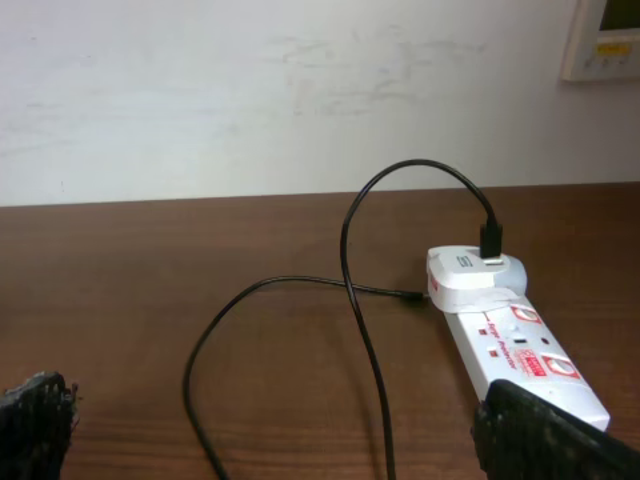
Out of the surface at (203, 288) and the surface at (335, 148), which is closer in? Answer in a sentence. Answer: In this photo, of the surface at (203, 288) and the surface at (335, 148), the one closer to the camera is the surface at (203, 288).
How far does the camera sit from the surface at (472, 278)? Answer in a sentence. Answer: The surface at (472, 278) appears at a camera distance of 34.3 centimetres.
Which is further into the scene, the surface at (56, 76) or the surface at (588, 360)? Answer in a sentence. Answer: Between the surface at (56, 76) and the surface at (588, 360), the object deeper in the scene is the surface at (56, 76).
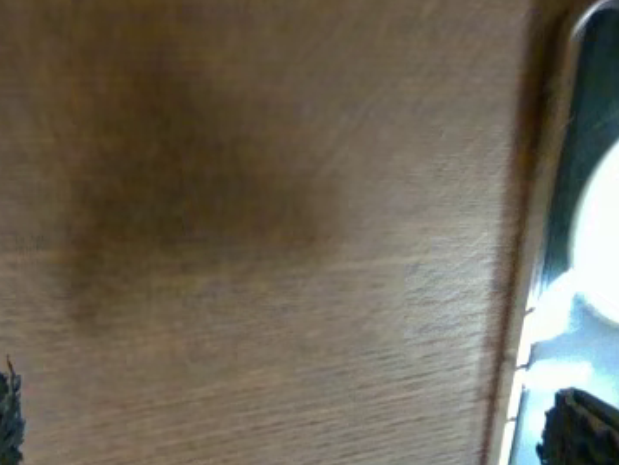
How far does the camera sit from the surface at (306, 313)? Answer in a sentence. Answer: The surface at (306, 313) appears at a camera distance of 12.4 centimetres.
